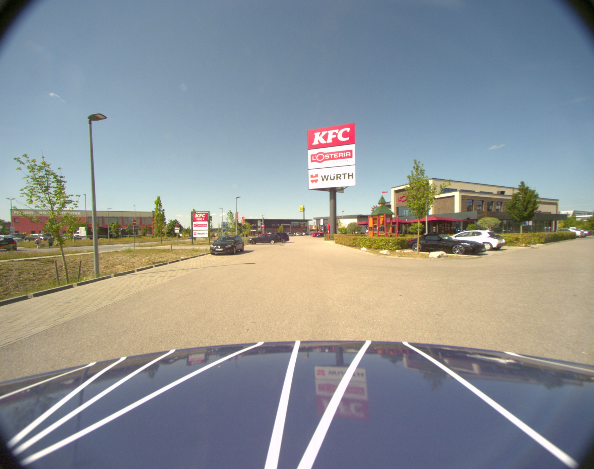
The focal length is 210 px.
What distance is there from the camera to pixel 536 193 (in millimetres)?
20626

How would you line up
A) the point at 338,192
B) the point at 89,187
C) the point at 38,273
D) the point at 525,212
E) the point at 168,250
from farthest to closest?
the point at 338,192 > the point at 525,212 > the point at 168,250 > the point at 38,273 > the point at 89,187

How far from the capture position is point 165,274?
901 centimetres

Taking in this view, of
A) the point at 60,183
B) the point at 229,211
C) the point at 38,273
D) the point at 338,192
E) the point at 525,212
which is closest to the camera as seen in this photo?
the point at 60,183

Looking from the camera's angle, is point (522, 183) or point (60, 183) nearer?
point (60, 183)

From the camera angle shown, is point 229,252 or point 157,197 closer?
point 229,252

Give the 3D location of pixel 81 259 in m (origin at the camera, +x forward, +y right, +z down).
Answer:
(13.88, -14.39, 1.50)

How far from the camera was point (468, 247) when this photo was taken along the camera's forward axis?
1206 cm

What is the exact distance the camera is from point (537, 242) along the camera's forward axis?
64.1ft

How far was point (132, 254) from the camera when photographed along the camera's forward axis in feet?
54.2

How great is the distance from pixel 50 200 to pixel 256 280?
452 inches

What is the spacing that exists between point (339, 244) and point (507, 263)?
15.8 meters

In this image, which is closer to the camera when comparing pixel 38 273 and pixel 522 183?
pixel 38 273

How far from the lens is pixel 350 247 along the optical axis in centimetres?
2025

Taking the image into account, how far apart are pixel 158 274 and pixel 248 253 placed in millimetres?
8237

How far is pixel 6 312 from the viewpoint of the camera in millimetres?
4814

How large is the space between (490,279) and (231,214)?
34.8 m

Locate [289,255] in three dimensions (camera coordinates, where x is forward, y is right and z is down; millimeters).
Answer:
(14912, -614, 1364)

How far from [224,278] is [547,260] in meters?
15.5

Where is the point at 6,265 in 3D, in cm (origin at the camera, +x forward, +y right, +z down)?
(1083, -1513, 151)

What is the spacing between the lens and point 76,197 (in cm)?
1069

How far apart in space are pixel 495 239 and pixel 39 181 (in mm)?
26514

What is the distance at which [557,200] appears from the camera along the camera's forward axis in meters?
39.4
